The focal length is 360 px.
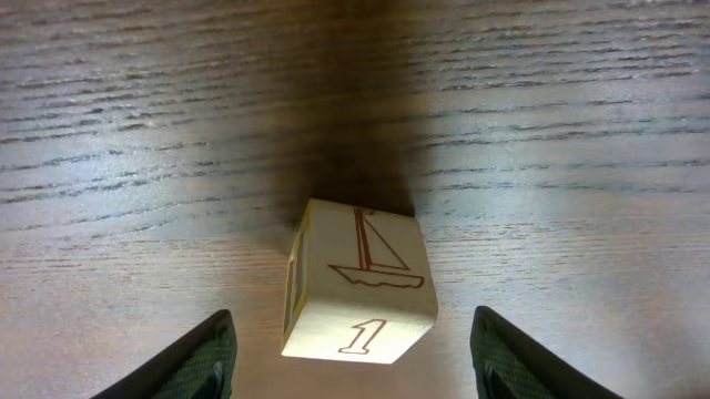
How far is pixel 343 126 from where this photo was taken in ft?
0.252

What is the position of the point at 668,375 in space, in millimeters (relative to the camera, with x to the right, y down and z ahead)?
(186, 104, 213)

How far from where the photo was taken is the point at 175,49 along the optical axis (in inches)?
2.50

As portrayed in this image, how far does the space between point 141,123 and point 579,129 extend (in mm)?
94

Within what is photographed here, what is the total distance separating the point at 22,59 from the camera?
0.209 feet

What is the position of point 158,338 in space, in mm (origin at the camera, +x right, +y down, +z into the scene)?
(-83, 58, 149)

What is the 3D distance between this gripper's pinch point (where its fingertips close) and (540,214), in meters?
0.060

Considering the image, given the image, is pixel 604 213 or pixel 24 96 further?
pixel 604 213

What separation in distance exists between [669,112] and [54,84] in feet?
0.410

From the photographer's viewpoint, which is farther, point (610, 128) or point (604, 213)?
point (604, 213)

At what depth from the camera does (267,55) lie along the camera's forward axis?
2.56 inches

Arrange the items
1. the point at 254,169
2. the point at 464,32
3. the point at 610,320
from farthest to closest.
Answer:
the point at 610,320 > the point at 254,169 > the point at 464,32

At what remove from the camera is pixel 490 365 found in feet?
0.270

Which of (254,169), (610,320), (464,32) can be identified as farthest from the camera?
(610,320)

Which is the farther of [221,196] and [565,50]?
[221,196]

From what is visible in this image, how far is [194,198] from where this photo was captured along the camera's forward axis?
9.1 centimetres

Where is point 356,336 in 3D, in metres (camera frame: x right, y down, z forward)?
(0.000, 0.030, 0.081)

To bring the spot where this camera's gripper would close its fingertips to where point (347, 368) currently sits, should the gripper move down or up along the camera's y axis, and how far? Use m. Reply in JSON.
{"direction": "down", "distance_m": 0.051}

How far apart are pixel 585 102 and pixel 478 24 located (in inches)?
1.22

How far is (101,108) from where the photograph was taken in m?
0.071

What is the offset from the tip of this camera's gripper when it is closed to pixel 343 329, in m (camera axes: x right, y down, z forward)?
(-0.002, -0.005, -0.017)

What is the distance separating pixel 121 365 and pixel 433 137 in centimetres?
18.0

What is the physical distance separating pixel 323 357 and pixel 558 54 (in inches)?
3.28

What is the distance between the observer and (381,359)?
0.090m

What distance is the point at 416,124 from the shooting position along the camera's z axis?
0.253 ft

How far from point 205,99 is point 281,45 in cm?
1.9

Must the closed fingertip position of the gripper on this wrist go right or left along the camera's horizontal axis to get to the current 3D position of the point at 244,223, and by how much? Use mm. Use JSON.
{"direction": "left", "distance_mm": 30}
